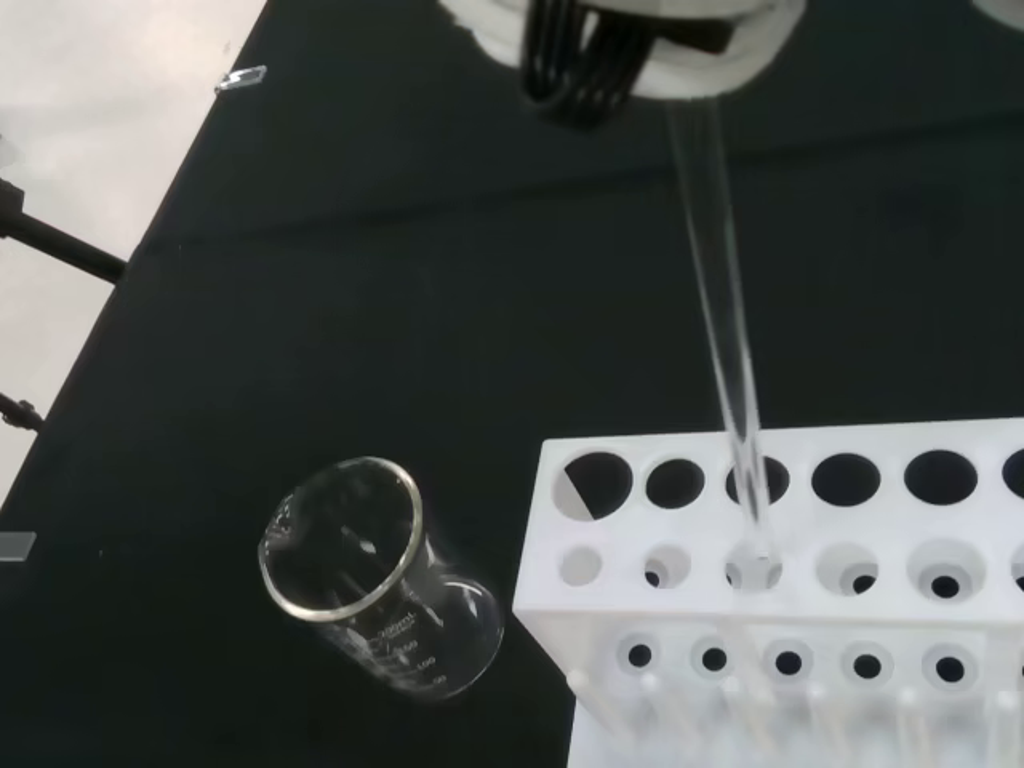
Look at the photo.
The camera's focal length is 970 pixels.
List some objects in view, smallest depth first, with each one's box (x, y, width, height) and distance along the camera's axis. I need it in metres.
white test tube rack: [514, 419, 510, 349]; 0.300 m
clear glass beaker: [259, 458, 245, 243]; 0.419 m

